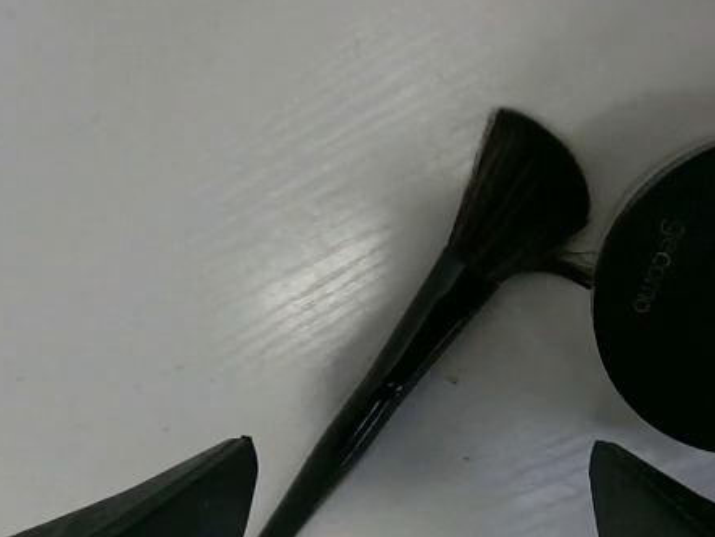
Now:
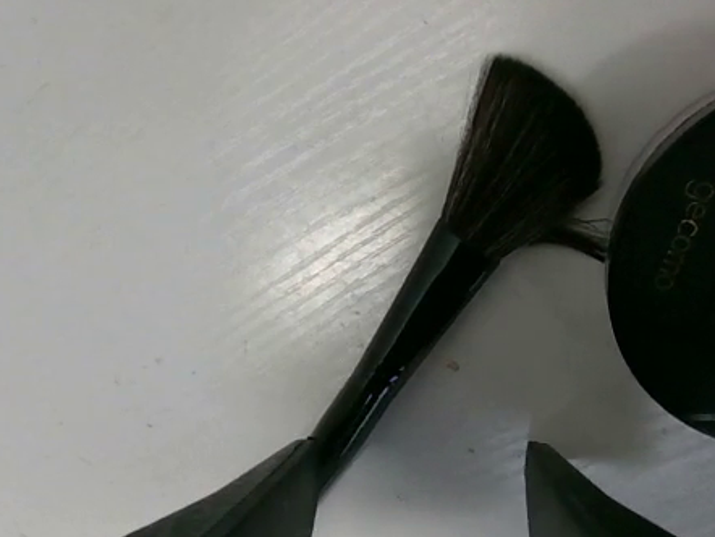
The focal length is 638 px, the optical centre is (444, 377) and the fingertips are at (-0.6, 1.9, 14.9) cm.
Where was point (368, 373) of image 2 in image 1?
[375, 384]
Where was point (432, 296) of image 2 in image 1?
[435, 316]
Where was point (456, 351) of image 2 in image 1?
[456, 366]
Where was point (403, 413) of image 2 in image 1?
[403, 423]
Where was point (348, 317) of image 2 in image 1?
[359, 333]
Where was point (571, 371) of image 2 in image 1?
[560, 386]
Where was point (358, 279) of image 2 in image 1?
[370, 298]
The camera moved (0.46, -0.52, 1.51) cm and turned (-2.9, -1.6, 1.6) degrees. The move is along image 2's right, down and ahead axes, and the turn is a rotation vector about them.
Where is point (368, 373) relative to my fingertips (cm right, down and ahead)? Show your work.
Match in image 1: (375, 384)
Lens distortion: small
Corrected for the turn = (375, 384) rotated by (2.9, 1.6, -1.6) degrees = (393, 353)
Shift in x = 393 − 368 = 25 px
Pixels from centre = 393 − 444 = -51 px
Depth = (focal length × move right − pixels from centre × move ahead) / shift = (638 × 0.46 − (-51) × 1.51) / 25 = (293.48 − (-77.01)) / 25 = 370.49 / 25 = 14.8 cm
Right of the camera = (x − centre x) × depth / focal length = (368 − 444) × 14.8 / 638 = -1.8 cm
Down from the camera = (y − centre y) × depth / focal length = (373 − 377) × 14.8 / 638 = -0.1 cm
From the fingertips = (right, down, depth) − fingertips = (-1.8, -0.1, 14.8) − (-0.6, 1.9, 14.9) = (-1.2, -2.0, -0.1) cm
Would the fingertips close on that exact spot? maybe
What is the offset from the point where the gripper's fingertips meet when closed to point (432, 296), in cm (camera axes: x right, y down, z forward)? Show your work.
Match in image 1: (435, 316)
Lens distortion: small
Corrected for the turn = (435, 316) rotated by (2.9, 1.6, -1.6) degrees = (451, 283)
Shift in x = 451 − 432 = 19 px
Pixels from centre = 451 − 444 = 7 px
Depth = (focal length × move right − pixels from centre × move ahead) / shift = (638 × 0.46 − 7 × 1.51) / 19 = (293.48 − 10.57) / 19 = 282.91 / 19 = 14.9 cm
Right of the camera = (x − centre x) × depth / focal length = (432 − 444) × 14.9 / 638 = -0.3 cm
Down from the camera = (y − centre y) × depth / focal length = (296 − 377) × 14.9 / 638 = -1.9 cm
From the fingertips = (right, down, depth) − fingertips = (-0.3, -1.9, 14.9) − (-0.6, 1.9, 14.9) = (0.3, -3.8, 0.0) cm
Would the fingertips close on that exact spot? no
